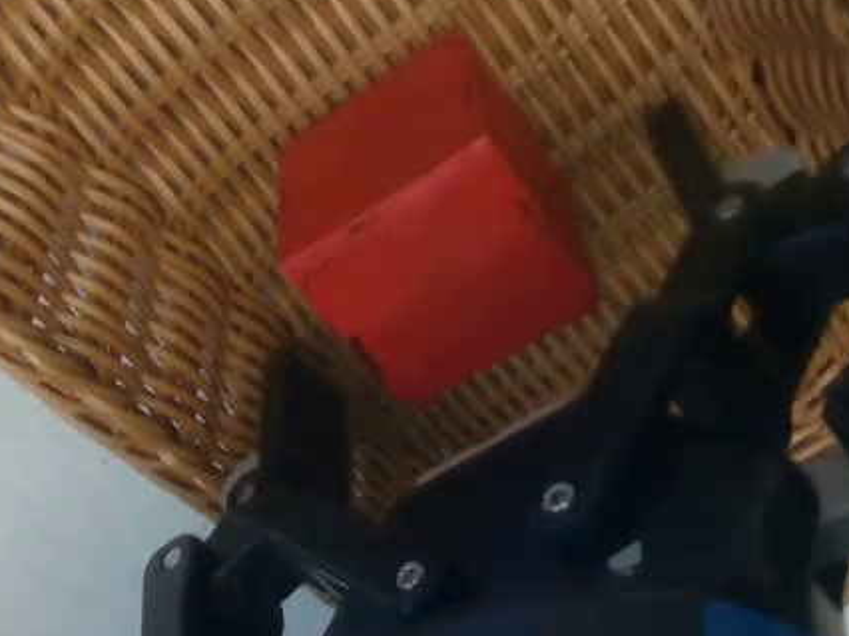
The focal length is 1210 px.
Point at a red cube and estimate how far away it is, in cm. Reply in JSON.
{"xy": [431, 238], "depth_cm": 23.1}
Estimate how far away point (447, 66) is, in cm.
24.7
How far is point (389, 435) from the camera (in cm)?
32.9
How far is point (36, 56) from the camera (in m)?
0.26
